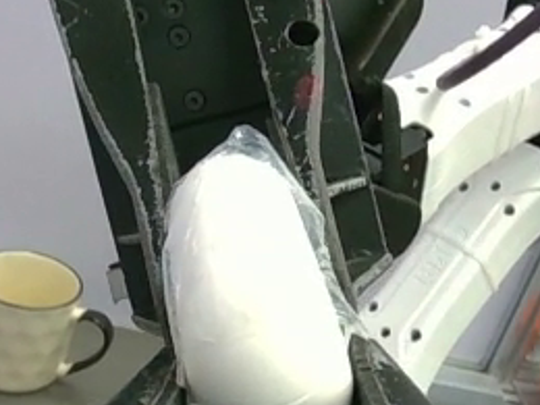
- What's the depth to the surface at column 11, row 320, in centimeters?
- About 61.4cm.
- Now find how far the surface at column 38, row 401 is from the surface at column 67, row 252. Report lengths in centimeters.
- About 20.7cm.
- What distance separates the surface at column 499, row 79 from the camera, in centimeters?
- About 42.9cm.
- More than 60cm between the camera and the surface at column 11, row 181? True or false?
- True.
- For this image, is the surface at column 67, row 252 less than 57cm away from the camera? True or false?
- False.
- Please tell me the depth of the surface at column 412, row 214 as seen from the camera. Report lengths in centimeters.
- About 35.7cm.
